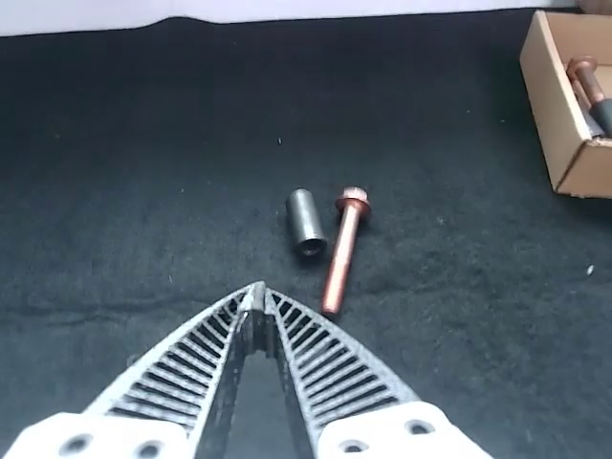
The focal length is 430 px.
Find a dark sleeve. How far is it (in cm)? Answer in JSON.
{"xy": [306, 223], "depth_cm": 23.4}
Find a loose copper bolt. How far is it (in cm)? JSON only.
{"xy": [341, 249], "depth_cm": 23.4}
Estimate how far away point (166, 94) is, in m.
0.32
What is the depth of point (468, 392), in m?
0.20
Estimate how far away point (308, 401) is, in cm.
8.3
